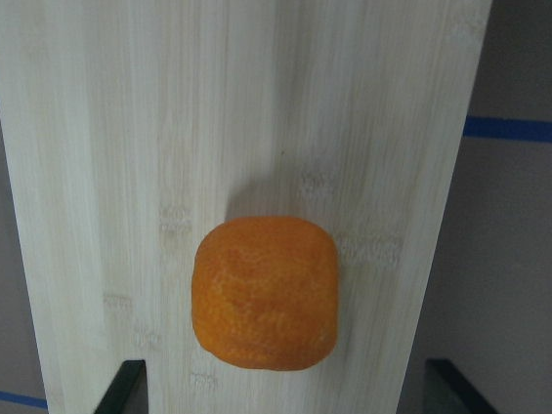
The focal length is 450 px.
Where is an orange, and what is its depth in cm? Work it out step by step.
Pixel: (264, 280)
Endpoints: (264, 217), (264, 368)
Apparent size = 368 - 217 = 151 px
Real size ≈ 6.8 cm
Distance from the camera = focal length × real size / apparent size = 450 × 6.8 / 151 = 20.3 cm
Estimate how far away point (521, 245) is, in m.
0.227
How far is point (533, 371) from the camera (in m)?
0.255
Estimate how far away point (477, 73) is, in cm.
19.8
